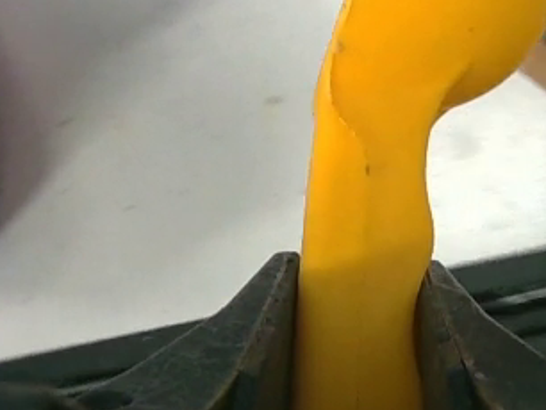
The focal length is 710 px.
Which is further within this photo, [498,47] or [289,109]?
[289,109]

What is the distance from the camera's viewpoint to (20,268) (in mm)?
490

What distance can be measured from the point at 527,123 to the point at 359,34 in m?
0.202

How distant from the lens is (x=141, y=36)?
38.0cm

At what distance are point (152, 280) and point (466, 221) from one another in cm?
20.0

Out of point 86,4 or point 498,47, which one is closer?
point 498,47

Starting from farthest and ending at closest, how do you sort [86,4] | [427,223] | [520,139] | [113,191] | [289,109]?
[113,191] > [86,4] > [289,109] > [520,139] > [427,223]

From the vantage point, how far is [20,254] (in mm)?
485

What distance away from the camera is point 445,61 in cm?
12.7

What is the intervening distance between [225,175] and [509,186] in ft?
0.500

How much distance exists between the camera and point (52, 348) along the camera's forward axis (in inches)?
19.92

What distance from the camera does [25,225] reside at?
0.473 meters

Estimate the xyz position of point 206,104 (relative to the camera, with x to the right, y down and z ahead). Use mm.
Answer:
(-34, -53, 377)

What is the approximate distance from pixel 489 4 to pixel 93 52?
30.9 cm

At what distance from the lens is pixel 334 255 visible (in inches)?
4.75

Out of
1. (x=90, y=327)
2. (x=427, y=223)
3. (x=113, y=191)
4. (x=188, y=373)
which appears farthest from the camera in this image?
(x=90, y=327)

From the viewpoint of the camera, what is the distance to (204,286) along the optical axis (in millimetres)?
423

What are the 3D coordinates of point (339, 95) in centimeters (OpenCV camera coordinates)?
(1.2, -1.9, 12.4)

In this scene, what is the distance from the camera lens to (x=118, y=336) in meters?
0.471

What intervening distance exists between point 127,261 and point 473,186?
22.2 centimetres

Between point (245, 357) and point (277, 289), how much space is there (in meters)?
0.028

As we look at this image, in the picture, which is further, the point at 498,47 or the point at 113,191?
the point at 113,191

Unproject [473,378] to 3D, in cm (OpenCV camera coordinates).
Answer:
(2.3, 2.0, 7.8)
